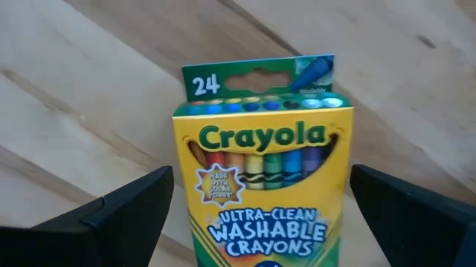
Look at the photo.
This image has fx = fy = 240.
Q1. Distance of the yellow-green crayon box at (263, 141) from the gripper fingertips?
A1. 20 millimetres

